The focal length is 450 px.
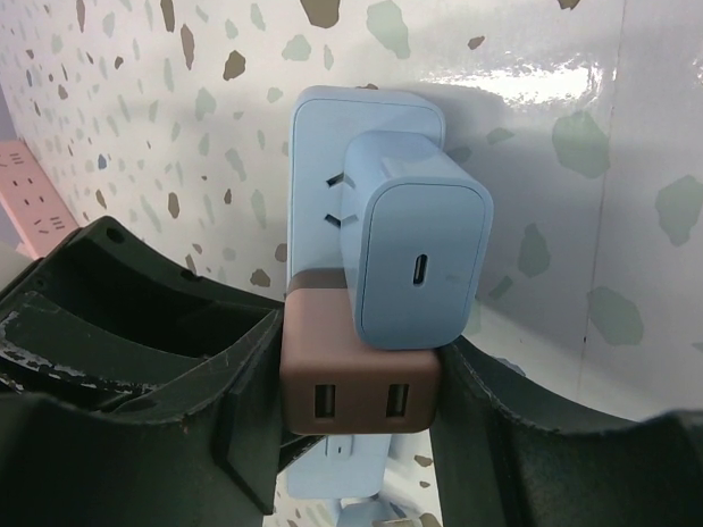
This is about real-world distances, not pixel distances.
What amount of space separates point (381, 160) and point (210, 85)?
16.2cm

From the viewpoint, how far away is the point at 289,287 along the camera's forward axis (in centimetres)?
13.7

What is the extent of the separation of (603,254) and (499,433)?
0.082m

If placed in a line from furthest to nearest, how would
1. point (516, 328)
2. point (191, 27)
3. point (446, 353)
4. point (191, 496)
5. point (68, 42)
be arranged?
point (68, 42), point (191, 27), point (516, 328), point (446, 353), point (191, 496)

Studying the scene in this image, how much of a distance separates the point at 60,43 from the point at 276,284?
27.3 cm

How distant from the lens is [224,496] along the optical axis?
0.257 ft

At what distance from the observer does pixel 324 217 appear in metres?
0.134

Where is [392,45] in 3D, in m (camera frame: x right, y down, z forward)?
(0.014, -0.073, 0.150)

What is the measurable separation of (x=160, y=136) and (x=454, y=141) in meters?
0.203

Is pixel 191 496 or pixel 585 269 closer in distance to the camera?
pixel 191 496

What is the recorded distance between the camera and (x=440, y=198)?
91mm

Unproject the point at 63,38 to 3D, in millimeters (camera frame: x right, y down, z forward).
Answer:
(-214, -167, 335)

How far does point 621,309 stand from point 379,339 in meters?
0.073

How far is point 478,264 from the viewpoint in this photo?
9.9cm

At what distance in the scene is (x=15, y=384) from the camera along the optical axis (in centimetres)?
12.4

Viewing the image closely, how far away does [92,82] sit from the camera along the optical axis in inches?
12.70

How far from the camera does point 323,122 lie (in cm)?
12.2

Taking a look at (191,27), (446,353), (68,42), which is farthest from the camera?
(68,42)

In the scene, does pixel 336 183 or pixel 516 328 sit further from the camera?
pixel 516 328

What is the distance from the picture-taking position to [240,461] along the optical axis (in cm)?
8.7

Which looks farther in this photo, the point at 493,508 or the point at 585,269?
the point at 585,269

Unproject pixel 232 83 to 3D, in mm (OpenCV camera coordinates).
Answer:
(-57, -86, 214)

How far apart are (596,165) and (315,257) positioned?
8.4 cm
